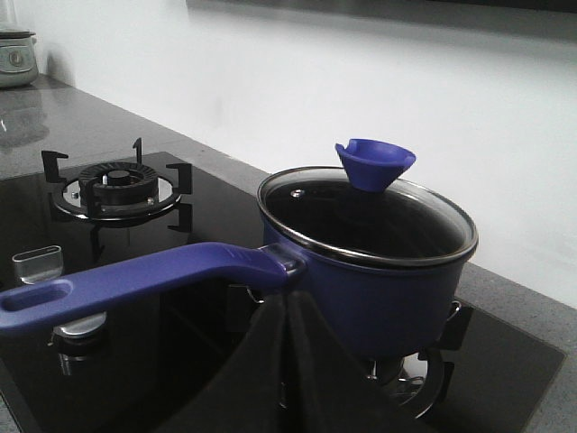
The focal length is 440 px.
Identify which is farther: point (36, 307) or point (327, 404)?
point (36, 307)

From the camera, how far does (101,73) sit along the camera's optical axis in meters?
1.171

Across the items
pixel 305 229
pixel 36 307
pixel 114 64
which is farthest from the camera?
pixel 114 64

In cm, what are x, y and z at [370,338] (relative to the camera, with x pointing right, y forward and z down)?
(6.0, 31.2, 9.3)

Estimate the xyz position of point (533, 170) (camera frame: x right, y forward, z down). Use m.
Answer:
(0.279, 0.505, -0.040)

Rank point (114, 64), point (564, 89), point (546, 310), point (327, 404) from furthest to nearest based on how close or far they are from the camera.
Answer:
1. point (114, 64)
2. point (546, 310)
3. point (564, 89)
4. point (327, 404)

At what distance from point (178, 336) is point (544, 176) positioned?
426 mm

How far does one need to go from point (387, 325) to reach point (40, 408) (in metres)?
0.264

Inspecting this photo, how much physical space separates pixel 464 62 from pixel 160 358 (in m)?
0.462

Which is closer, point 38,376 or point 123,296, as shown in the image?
point 123,296

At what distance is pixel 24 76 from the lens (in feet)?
4.088

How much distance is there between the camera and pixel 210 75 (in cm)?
86.4

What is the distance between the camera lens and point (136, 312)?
0.442m

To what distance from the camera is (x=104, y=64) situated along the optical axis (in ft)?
3.760

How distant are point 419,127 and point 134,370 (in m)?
0.443

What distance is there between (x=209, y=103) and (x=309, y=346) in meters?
0.858

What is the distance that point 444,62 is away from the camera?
0.545 m

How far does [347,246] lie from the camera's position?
0.960 feet

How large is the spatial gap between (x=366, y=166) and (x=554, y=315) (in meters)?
0.342

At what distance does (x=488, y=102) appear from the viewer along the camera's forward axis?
0.520 meters

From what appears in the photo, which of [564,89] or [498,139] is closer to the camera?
[564,89]

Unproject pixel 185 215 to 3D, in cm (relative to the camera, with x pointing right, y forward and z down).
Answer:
(-14.4, 63.9, 1.3)

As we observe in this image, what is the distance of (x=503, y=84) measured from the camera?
1.654ft
